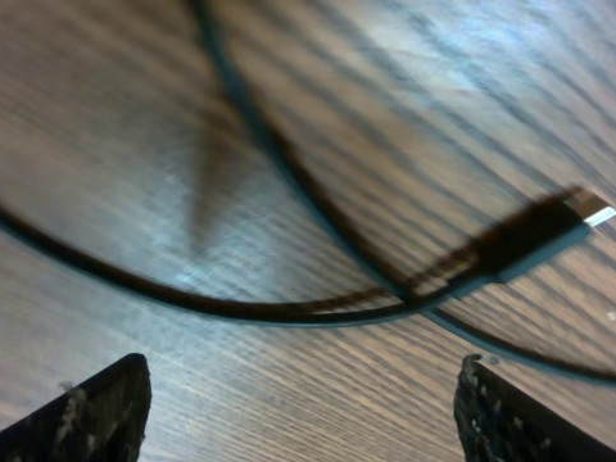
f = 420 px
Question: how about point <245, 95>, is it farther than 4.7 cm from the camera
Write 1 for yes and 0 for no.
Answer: 1

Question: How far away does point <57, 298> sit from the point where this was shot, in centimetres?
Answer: roughly 11.9 cm

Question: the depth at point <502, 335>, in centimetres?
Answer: roughly 12.6 cm

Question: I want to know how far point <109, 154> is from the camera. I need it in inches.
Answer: roughly 3.8 in

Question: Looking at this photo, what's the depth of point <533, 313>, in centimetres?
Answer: roughly 12.2 cm

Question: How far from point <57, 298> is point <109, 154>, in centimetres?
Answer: roughly 5.0 cm

